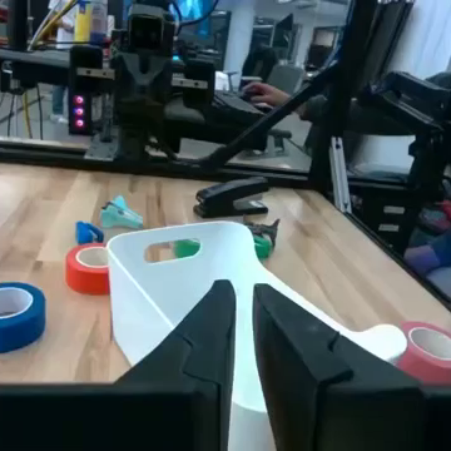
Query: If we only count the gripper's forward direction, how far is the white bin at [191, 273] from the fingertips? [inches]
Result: 8.7
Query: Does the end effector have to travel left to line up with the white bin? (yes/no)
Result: Yes.
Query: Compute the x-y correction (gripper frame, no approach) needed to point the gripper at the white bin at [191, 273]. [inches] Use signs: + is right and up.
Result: [-1.0, -3.9]
